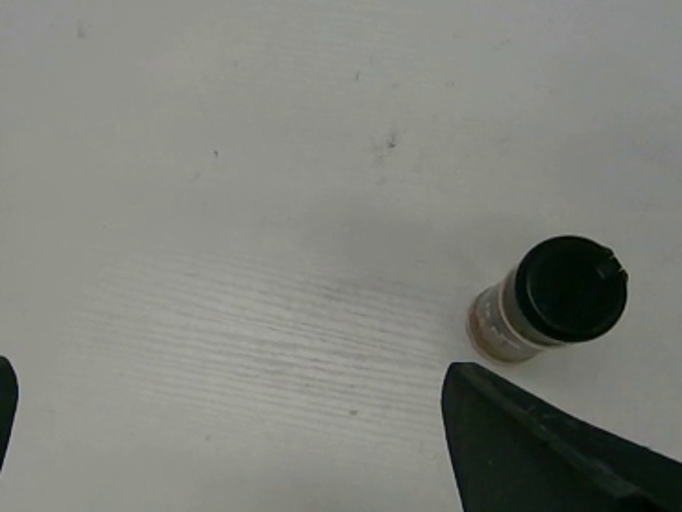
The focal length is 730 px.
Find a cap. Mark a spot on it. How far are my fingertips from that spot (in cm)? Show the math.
Where the fingertips would meet: pixel (227, 375), depth: about 14.9 cm
Cap: pixel (572, 281), depth: about 26.5 cm
Ahead = object depth - fingertip depth = 26.5 - 14.9 = 11.6 cm
Right of the fingertips: about 12.3 cm
Down from the fingertips: about -2.1 cm
Straight-line distance = sqrt(ahead^2 + right^2 + down^2) = sqrt(11.6^2 + 12.3^2 + (-2.1)^2) = 17.0 cm
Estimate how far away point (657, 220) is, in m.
0.370
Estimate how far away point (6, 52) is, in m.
0.425
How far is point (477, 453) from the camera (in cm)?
12.9
